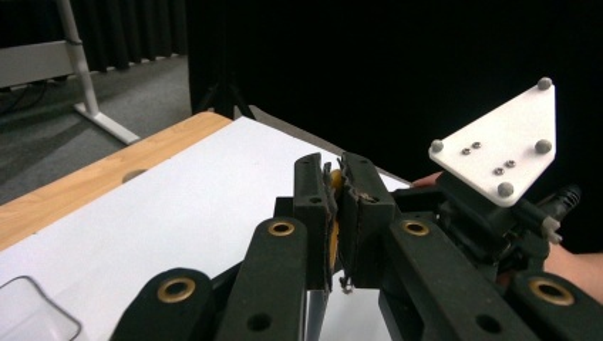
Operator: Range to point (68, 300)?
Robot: 30.6 centimeters
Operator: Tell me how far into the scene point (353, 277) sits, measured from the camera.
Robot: 8.7 centimeters
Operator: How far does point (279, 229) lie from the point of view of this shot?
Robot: 7.4 centimeters
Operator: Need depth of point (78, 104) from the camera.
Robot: 172.4 centimeters
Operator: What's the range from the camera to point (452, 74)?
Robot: 96.5 centimeters
